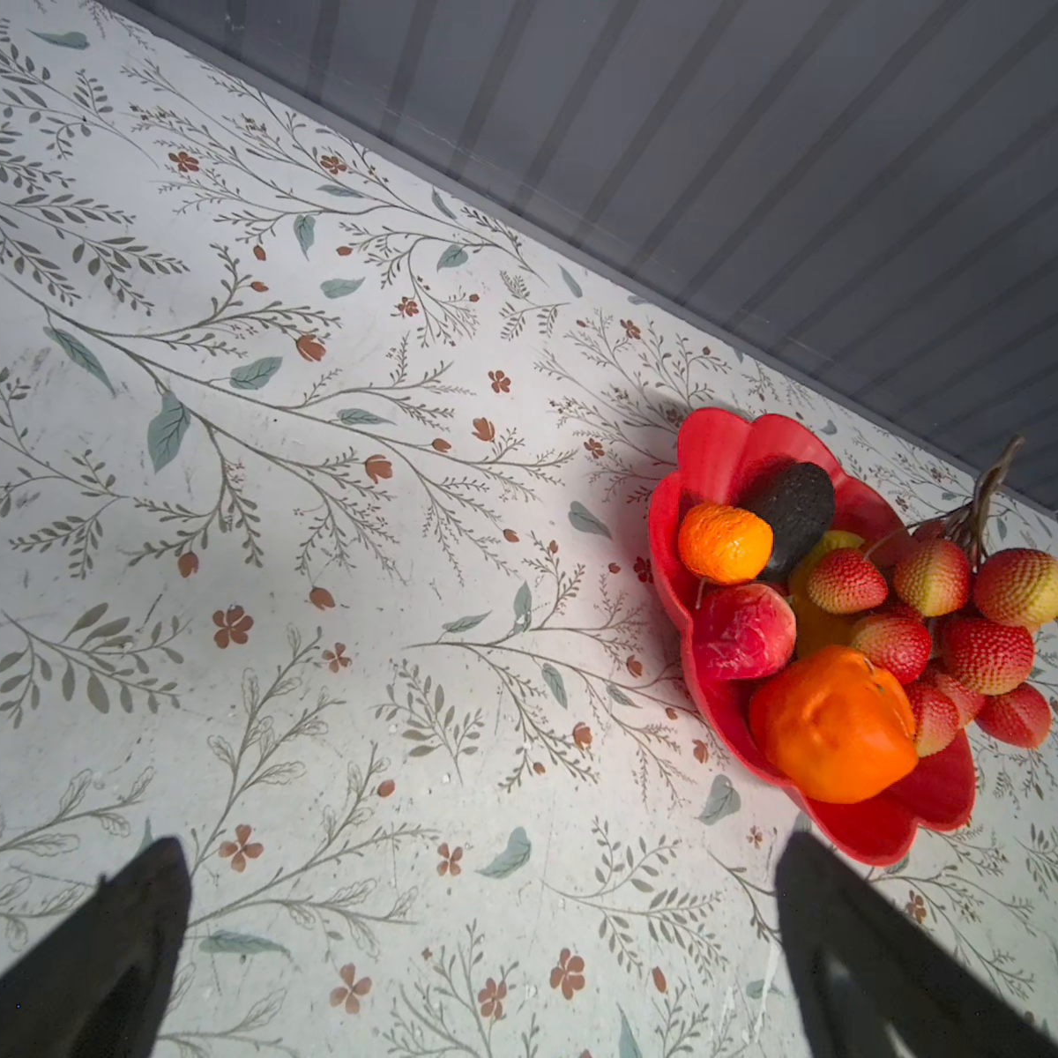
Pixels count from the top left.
| larger camera distance the larger orange located at (724, 534) or the red flower-shaped fruit bowl located at (736, 453) | the red flower-shaped fruit bowl |
| the larger orange located at (724, 534) width, estimated | 52 millimeters |
| viewer distance to the red plastic strawberry located at (1012, 718) | 322 millimeters |
